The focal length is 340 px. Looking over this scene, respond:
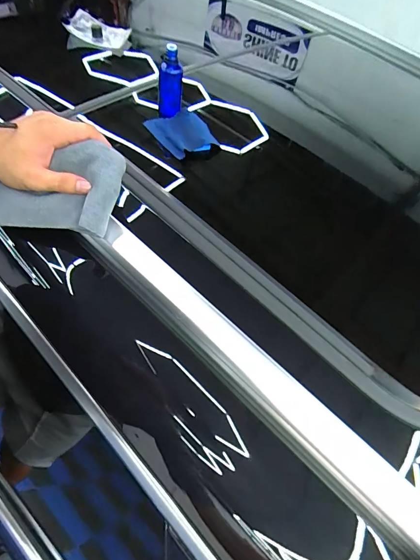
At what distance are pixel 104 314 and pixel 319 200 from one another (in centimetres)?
160.1

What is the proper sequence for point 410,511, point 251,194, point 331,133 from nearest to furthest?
1. point 410,511
2. point 331,133
3. point 251,194

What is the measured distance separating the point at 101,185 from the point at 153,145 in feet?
3.790

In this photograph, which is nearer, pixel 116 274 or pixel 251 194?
pixel 116 274

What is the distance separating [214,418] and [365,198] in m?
1.607

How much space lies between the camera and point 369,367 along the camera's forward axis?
0.372m

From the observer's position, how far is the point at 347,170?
4.867 feet

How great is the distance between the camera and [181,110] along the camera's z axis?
54.4 centimetres

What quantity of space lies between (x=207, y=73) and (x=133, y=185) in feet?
3.340

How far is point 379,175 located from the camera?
1.463 m

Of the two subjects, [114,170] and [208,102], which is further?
[208,102]

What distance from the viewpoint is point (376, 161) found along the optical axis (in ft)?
4.539

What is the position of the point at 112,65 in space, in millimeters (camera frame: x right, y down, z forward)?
(-443, -974, 1546)

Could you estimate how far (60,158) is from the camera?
374mm

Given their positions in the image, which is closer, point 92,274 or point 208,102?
point 92,274

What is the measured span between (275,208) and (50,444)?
1.607 metres

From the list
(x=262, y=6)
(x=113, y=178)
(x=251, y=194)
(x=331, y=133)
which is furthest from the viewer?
(x=251, y=194)

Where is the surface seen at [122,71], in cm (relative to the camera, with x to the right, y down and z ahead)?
(-39.4, -93.6, 153.5)

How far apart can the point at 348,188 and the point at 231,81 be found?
0.760 metres

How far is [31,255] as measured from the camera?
0.424 m

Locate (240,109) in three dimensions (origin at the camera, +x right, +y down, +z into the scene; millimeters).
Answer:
(121, -673, 1350)

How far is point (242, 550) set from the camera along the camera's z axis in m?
0.339

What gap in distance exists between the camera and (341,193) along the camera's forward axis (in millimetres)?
1699
